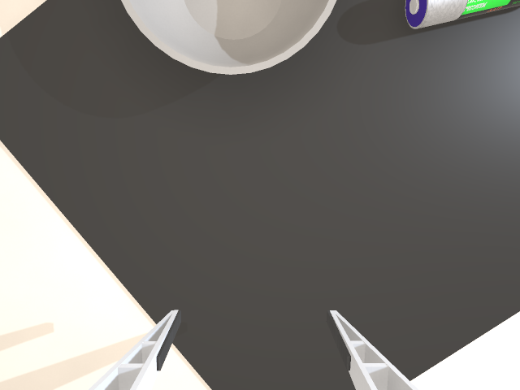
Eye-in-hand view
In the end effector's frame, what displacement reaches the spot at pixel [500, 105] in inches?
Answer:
5.4 inches to the right, 3.9 inches up and 1.6 inches forward.
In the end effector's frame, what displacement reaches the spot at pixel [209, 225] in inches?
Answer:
1.0 inches to the left, 1.3 inches up and 1.6 inches forward.
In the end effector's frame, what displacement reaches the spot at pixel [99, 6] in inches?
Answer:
3.1 inches to the left, 5.8 inches up and 1.5 inches forward.
